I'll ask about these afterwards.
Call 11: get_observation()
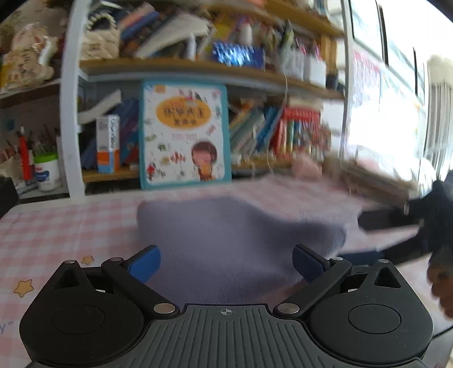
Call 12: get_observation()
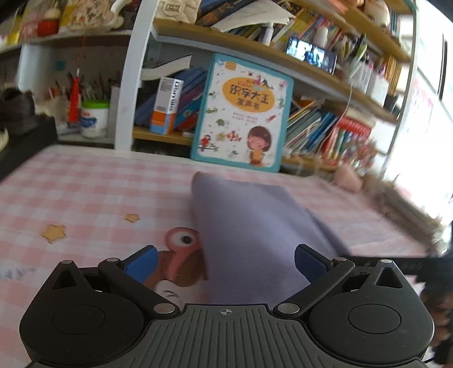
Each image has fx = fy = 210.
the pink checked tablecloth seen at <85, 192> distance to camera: 27.5 centimetres.
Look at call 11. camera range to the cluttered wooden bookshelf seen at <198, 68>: 48.6 centimetres.
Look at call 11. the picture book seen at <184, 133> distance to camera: 51.4 centimetres.
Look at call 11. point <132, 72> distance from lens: 46.9 centimetres.
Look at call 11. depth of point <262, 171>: 64.7 centimetres.
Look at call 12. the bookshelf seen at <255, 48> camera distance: 43.7 centimetres.
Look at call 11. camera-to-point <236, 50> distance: 50.0 centimetres.
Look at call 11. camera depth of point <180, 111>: 50.3 centimetres.
